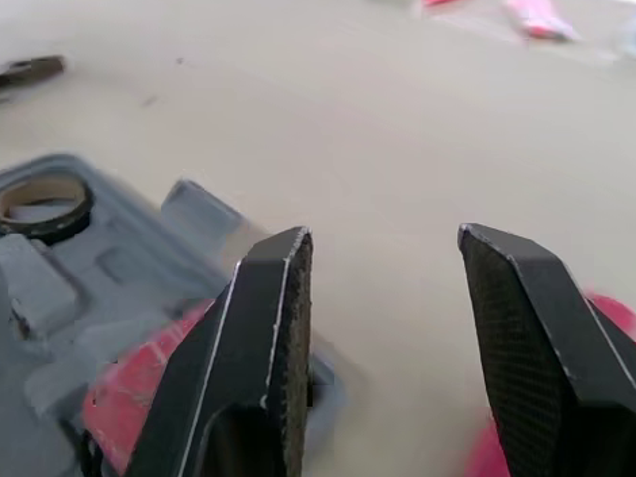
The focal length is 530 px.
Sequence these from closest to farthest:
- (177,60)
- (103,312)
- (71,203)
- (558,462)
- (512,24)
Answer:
(558,462), (103,312), (71,203), (177,60), (512,24)

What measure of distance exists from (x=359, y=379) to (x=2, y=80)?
32.7 centimetres

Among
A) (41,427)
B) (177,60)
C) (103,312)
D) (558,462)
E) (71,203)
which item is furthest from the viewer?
(177,60)

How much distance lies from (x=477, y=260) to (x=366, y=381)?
0.342 ft

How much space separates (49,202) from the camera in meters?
0.25

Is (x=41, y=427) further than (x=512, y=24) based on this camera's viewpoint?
No

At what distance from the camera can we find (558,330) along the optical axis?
63 millimetres

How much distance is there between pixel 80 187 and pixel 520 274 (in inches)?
9.04

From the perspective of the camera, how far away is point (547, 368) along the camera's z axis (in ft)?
0.20

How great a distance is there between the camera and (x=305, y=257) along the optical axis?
0.09 metres

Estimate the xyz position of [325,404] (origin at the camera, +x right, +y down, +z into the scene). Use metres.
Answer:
(0.002, 0.051, 0.165)

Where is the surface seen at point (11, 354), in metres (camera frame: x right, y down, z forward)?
(-0.106, 0.040, 0.189)

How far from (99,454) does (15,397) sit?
0.130 ft

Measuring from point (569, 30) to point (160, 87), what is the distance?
0.38 meters

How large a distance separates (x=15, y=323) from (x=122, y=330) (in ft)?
0.14

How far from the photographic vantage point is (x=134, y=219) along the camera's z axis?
0.24 metres

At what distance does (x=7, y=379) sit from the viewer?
181mm

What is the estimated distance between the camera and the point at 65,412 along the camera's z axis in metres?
0.17

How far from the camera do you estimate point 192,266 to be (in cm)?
21.4

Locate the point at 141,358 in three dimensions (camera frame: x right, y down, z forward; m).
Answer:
(-0.056, 0.038, 0.173)

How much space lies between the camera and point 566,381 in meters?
0.06

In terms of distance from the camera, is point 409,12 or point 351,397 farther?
point 409,12

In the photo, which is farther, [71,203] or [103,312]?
[71,203]
